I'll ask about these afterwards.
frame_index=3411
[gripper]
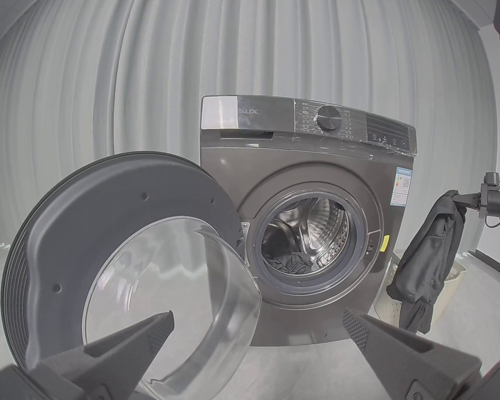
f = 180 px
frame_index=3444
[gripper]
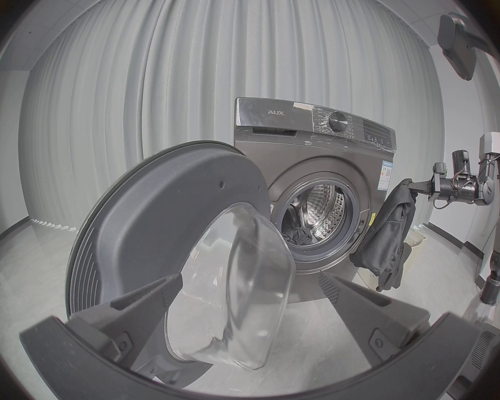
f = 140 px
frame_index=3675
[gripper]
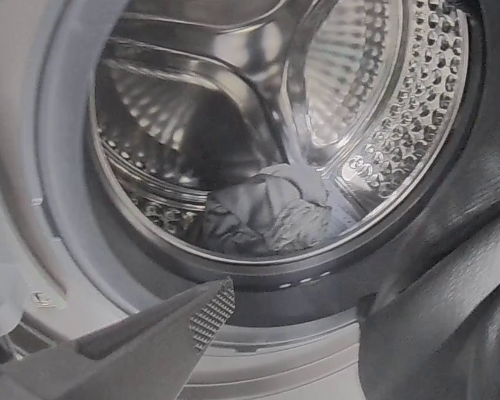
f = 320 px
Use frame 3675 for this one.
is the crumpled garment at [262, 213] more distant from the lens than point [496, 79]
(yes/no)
yes
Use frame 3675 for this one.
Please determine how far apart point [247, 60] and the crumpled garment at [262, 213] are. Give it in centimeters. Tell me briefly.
roughly 20.5 cm
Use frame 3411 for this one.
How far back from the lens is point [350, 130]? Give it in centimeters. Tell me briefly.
It's roughly 40.1 cm from the lens.
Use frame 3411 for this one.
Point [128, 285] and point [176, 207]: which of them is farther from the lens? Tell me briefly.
Point [176, 207] is deeper.
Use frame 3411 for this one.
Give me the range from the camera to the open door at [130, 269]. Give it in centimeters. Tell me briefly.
It's roughly 17.8 cm from the lens.
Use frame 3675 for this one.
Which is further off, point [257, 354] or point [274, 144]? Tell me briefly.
Point [274, 144] sits farther back.
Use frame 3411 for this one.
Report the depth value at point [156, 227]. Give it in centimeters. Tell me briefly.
It's 21.1 cm away.
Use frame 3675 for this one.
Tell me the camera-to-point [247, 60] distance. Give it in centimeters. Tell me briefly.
40.7 cm, roughly.
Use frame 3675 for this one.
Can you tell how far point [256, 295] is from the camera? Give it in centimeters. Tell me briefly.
Approximately 27.6 cm.
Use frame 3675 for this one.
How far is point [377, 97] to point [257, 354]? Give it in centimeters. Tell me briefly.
About 42.2 cm.
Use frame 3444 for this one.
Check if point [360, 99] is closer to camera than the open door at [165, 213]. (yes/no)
no
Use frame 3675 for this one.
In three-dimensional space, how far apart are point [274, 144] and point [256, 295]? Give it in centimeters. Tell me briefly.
Approximately 27.9 cm.
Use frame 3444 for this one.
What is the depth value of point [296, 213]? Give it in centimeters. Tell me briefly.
Somewhere near 79.2 cm.
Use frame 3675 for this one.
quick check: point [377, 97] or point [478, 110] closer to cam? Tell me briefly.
It looks like point [478, 110] is nearer.
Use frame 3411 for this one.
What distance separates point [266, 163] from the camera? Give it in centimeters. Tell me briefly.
That's 43.0 cm.
